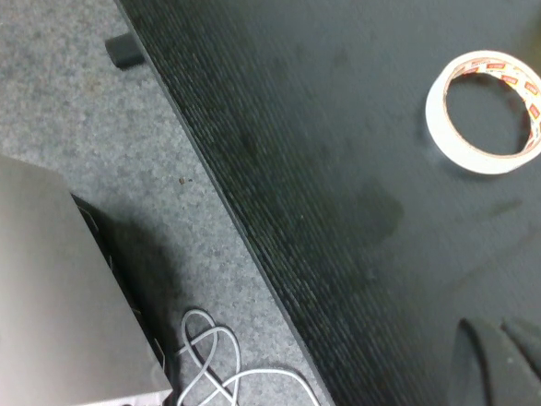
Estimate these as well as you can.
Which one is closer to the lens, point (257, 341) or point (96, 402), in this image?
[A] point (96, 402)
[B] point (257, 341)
A
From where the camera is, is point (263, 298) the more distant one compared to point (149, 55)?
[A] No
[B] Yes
B
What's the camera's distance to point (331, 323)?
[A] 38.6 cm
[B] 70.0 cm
A
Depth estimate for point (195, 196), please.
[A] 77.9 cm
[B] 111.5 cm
B
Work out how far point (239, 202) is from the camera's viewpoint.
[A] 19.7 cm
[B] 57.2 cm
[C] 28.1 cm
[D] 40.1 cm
D
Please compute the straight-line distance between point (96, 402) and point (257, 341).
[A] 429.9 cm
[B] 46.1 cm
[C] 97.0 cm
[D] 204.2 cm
B
